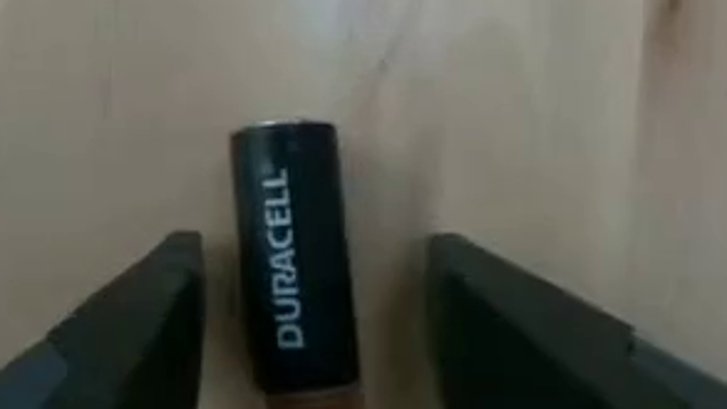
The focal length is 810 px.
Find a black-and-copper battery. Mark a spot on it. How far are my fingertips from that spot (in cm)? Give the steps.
Where the fingertips would meet: pixel (326, 275), depth ≈ 11.0 cm
Black-and-copper battery: pixel (298, 301), depth ≈ 8.6 cm
Ahead = object depth - fingertip depth = 8.6 - 11.0 = -2.4 cm
Right of the fingertips ≈ -0.5 cm
Down from the fingertips ≈ -0.1 cm
Distance = √(ahead² + right² + down²) = √((-2.4)² + (-0.5)² + (-0.1)²) = 2.5 cm
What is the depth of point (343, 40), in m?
0.10
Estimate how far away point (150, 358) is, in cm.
7.0
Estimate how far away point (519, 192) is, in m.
0.10
